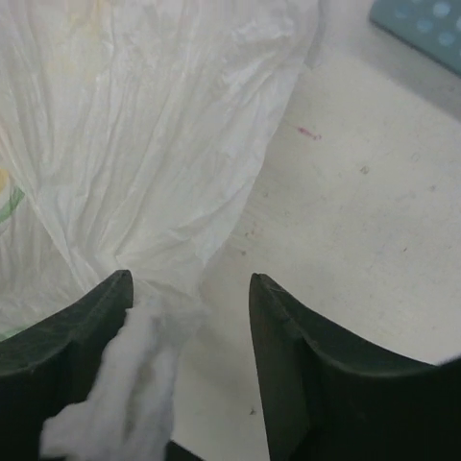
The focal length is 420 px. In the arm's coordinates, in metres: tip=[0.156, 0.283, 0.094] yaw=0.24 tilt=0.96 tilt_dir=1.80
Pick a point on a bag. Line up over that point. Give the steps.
Bag: pixel (130, 384)
Going straight down, the gripper lands at: (188, 276)
Offset right in the picture ≈ -0.014 m
Offset up in the picture ≈ -0.023 m
Picture right, in the arm's axes = (cos(yaw), sin(yaw)) = (cos(0.24), sin(0.24)) = (0.971, 0.238)
Picture up, in the arm's axes = (-sin(yaw), cos(yaw)) = (-0.238, 0.971)
Move = offset right × picture right + offset up × picture up = -0.014 × (0.971, 0.238) + (-0.023) × (-0.238, 0.971) = (-0.008, -0.026) m
Goal = tip + move = (0.156, 0.283) + (-0.008, -0.026) = (0.148, 0.257) m
Distance to move = √((-0.008)² + (-0.026)²) = 0.027 m
Lined up to begin with (within 0.02 m)? 0.027 ≥ 0.02, so no
